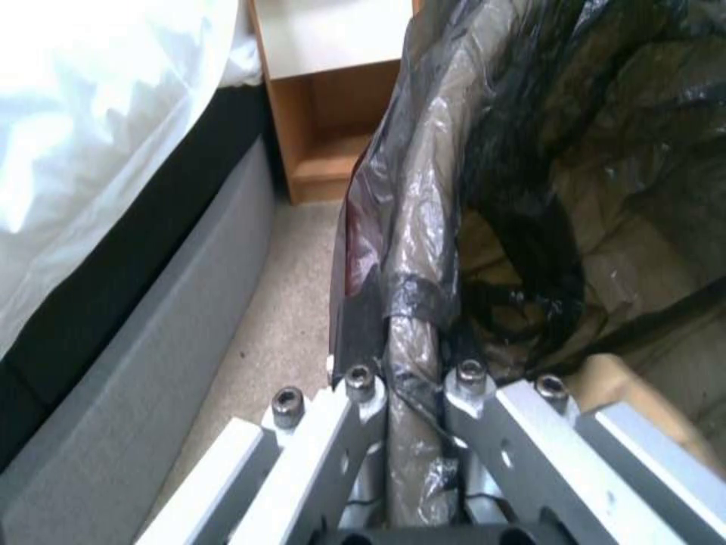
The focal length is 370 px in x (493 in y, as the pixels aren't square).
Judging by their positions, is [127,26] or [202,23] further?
[202,23]

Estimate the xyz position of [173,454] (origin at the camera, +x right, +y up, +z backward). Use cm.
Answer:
(-30.0, -21.6, -58.0)

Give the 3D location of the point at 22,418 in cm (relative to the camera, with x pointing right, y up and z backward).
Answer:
(-35.7, -11.4, -38.1)

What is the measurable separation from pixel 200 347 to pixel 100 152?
296mm

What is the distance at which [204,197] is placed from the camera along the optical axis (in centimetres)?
68.1

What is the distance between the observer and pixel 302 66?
921mm

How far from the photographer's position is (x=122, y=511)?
492 millimetres

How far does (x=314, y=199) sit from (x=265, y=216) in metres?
0.230

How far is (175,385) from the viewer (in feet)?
1.909

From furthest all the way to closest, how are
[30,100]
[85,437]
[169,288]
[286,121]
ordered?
1. [286,121]
2. [169,288]
3. [85,437]
4. [30,100]

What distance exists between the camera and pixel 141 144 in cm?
48.4

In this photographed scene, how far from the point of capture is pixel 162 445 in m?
0.556

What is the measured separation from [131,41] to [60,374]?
0.320 metres

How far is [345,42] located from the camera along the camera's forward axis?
87.6 cm

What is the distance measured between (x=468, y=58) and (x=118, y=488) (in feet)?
1.873

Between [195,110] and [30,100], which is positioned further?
[195,110]

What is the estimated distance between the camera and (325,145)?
122.4 cm

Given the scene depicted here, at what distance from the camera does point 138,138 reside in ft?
1.563

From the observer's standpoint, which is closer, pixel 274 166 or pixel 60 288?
pixel 60 288

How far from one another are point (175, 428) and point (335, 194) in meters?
0.670

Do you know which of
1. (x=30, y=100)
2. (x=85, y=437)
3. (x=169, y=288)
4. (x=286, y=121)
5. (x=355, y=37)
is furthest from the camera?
(x=286, y=121)

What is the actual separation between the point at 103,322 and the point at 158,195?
0.542 feet

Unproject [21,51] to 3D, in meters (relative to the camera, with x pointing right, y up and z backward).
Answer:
(-0.328, 0.160, -0.351)
